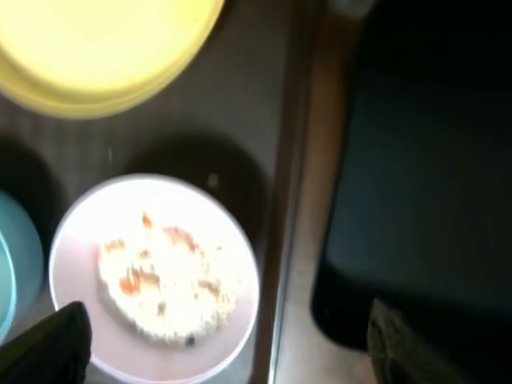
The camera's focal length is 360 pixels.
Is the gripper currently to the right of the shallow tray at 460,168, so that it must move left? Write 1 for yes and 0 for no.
0
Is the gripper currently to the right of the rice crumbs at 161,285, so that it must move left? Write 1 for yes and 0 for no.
1
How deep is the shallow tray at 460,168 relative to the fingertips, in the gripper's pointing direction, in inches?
About 5 in.
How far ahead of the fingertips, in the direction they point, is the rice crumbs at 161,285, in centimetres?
About 12 cm.
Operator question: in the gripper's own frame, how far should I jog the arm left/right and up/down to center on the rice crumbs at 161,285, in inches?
Left: 2 in; down: 3 in.
